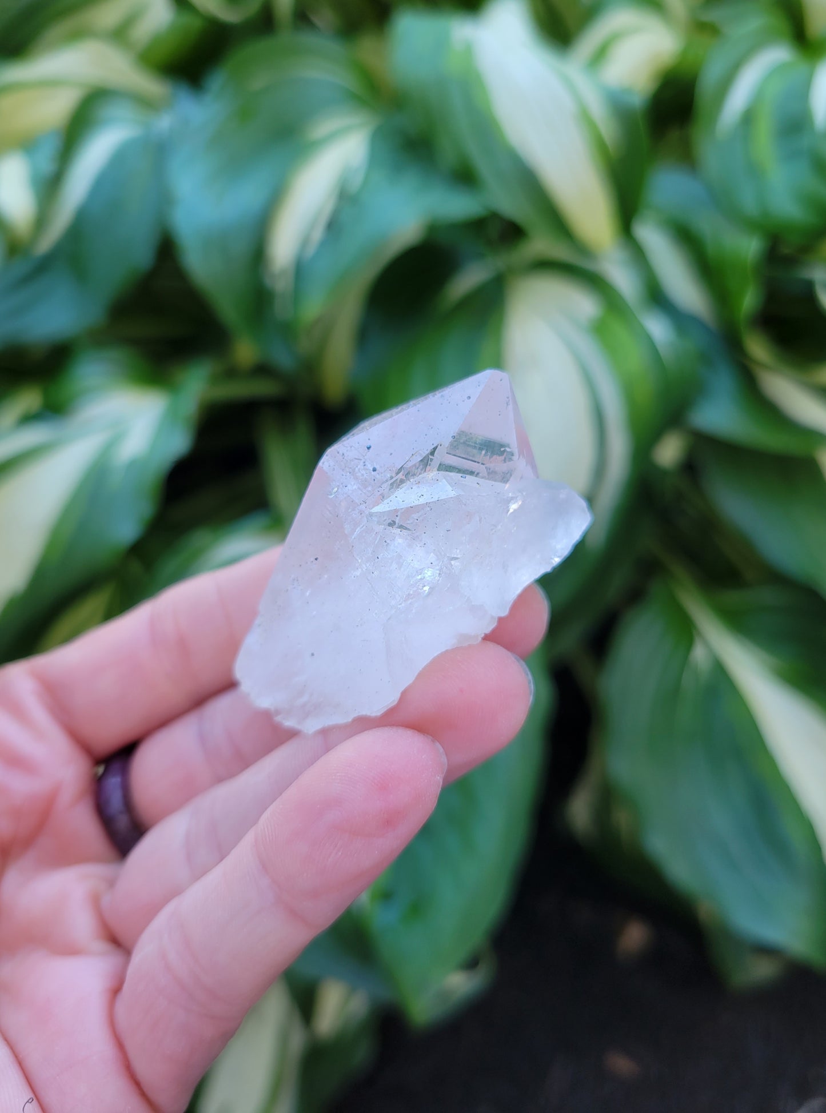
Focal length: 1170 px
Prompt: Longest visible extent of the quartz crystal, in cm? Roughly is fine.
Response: Estimated 5 centimetres.

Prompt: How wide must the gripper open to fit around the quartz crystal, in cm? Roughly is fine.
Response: Approximately 3 centimetres.

